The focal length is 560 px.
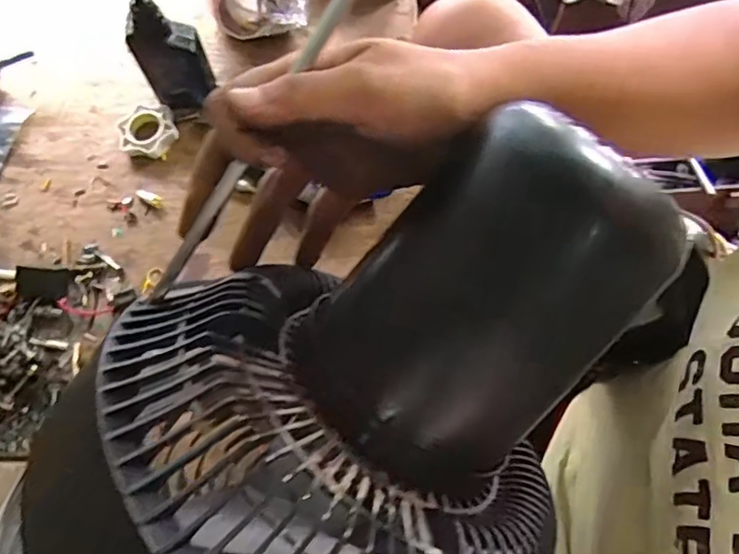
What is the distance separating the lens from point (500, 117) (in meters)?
0.226

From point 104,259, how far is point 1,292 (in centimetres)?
8.3

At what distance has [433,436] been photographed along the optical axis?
0.812ft

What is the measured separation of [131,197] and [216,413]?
1.184 ft

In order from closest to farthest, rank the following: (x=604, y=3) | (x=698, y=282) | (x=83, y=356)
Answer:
(x=698, y=282) → (x=83, y=356) → (x=604, y=3)

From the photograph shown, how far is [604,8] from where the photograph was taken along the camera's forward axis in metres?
0.759

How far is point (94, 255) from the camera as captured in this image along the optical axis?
0.486m

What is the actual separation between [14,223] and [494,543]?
0.488m

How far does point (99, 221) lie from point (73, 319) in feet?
0.300

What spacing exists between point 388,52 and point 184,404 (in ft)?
0.517

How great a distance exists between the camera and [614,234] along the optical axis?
0.688 feet

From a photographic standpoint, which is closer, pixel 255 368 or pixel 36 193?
pixel 255 368

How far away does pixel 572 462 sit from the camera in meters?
0.404

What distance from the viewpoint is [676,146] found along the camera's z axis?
32.6 cm

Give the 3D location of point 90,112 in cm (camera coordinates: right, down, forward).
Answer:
(-27.1, -16.0, 54.4)

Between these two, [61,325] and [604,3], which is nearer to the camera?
[61,325]

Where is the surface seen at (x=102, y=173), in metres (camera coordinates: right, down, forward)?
(-0.247, -0.096, 0.520)

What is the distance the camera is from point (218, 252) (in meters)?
0.485

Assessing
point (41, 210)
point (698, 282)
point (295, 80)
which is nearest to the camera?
point (295, 80)

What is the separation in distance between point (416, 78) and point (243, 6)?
41.7 centimetres

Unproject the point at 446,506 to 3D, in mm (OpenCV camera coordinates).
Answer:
(32, 95, 233)

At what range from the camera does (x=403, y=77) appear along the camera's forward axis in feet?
0.726

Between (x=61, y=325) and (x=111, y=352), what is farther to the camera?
(x=61, y=325)
